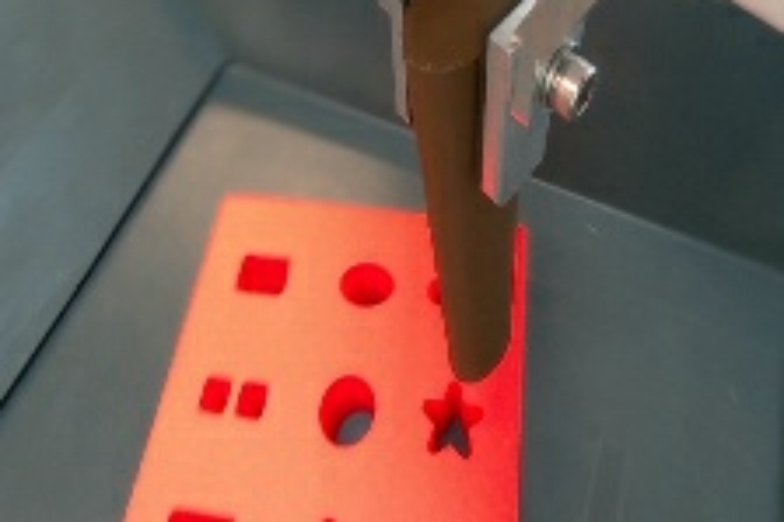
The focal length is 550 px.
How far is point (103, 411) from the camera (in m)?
0.398
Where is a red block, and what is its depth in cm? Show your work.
Location: (316, 478)
Edges: (155, 421), (516, 469)
Size in the image = √((516 − 155)² + (469 − 421)²) = 364 px
True size ≈ 22.6 cm
Distance = focal length × true size / size in the image = 550 × 22.6 / 364 = 34.1 cm
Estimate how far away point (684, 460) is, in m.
0.373
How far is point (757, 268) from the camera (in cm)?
43.3
